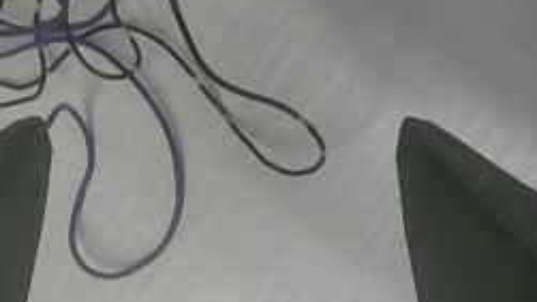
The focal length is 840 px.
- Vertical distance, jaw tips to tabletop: 6.8 centimeters
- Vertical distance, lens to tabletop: 19.6 centimeters
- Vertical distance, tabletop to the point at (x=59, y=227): 0.0 centimeters
